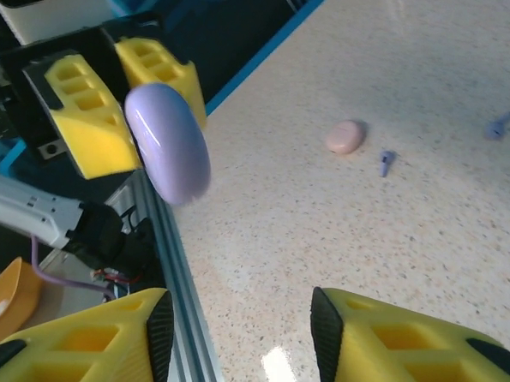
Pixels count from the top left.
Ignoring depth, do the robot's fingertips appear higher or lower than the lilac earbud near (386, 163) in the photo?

Lower.

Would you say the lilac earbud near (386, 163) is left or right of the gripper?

right

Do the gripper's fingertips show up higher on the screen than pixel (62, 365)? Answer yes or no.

Yes.

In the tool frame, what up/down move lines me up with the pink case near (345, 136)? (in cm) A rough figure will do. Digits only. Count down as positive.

7

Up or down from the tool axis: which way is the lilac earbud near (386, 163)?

down

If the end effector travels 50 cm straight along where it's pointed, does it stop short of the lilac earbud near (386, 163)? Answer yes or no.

No.

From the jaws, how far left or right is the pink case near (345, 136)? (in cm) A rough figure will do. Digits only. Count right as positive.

14

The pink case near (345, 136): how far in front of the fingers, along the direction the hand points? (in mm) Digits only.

347

